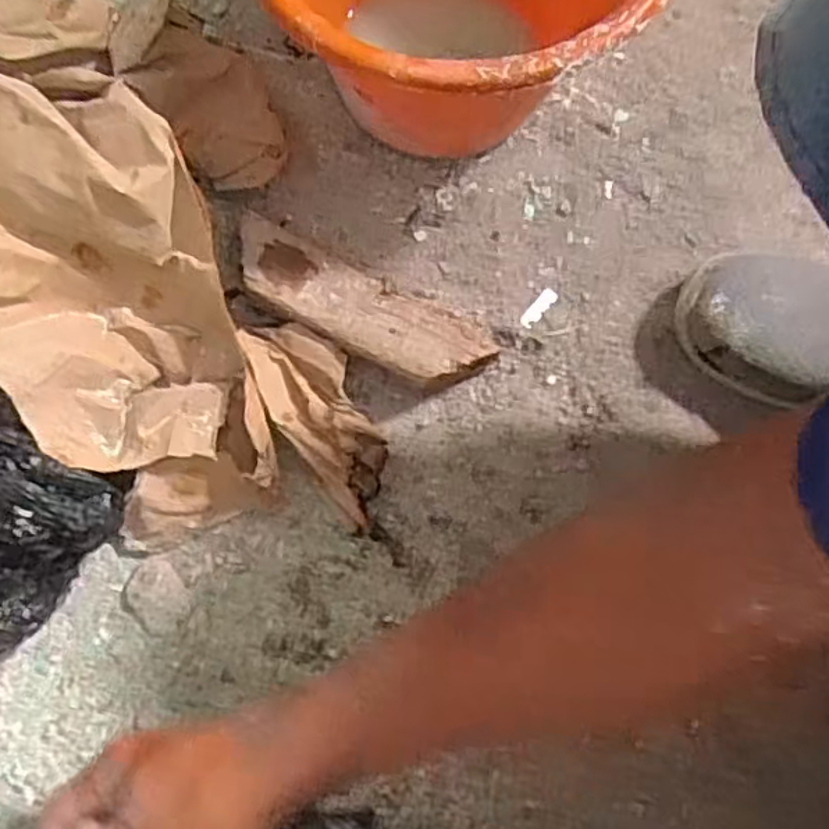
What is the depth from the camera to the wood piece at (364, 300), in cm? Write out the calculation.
Edge pixels: (238, 234), (494, 360)
True span parallel to the image plane ≈ 19.2 cm
Span in the image = sqrt((494 - 238)^2 + (360 - 234)^2) = 285 px
Focal length ≈ 830 px
Depth = focal length * true span / span in the image = 830 * 19.2 / 285 = 55.9 cm
